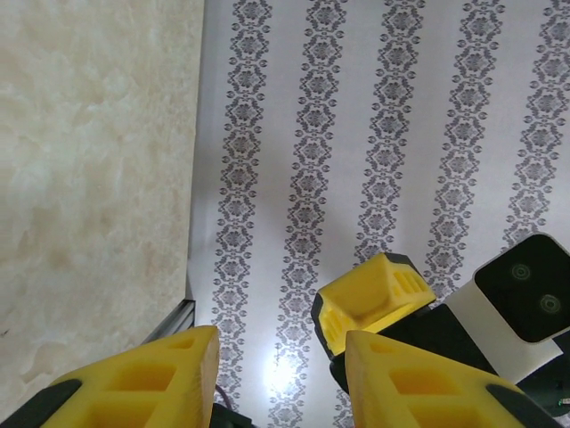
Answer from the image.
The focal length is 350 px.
Q: Tell me the distance between the patterned wall at x=374, y=116 and the spot at x=99, y=193.
A: 48.8 centimeters
Q: How far is the patterned wall at x=374, y=116 from where the picture was taken?
A: 63.5 centimeters
Q: How far does the spot at x=107, y=80 sit from the spot at x=166, y=35?
A: 15.8 centimeters
Q: Which of the spot at x=305, y=65 and the spot at x=115, y=376 is the camera farther from?
A: The spot at x=305, y=65
Q: Determine the distance from the spot at x=305, y=65 to the spot at x=115, y=376.
A: 64.6 centimeters
Q: What is the distance between the camera and the spot at x=107, y=80?
A: 32.0 centimeters
Q: distance the spot at x=443, y=62 and the spot at x=62, y=99
A: 60.4 centimeters
Q: Range to the spot at x=99, y=193?
A: 32.6 centimeters
